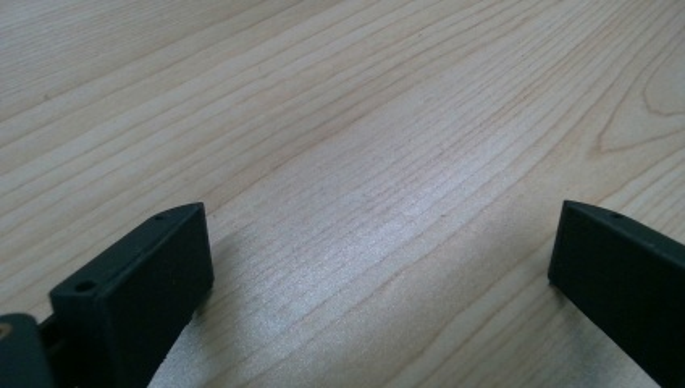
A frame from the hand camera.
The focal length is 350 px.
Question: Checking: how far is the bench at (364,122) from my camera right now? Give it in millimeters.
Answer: About 132 millimeters.

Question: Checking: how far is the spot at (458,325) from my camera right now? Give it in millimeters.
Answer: About 100 millimeters.

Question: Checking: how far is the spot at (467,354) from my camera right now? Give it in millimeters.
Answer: About 97 millimeters.

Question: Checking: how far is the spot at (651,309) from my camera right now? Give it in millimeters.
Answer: About 65 millimeters.

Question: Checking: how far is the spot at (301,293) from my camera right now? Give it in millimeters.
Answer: About 105 millimeters.

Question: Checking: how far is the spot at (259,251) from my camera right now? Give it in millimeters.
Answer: About 111 millimeters.

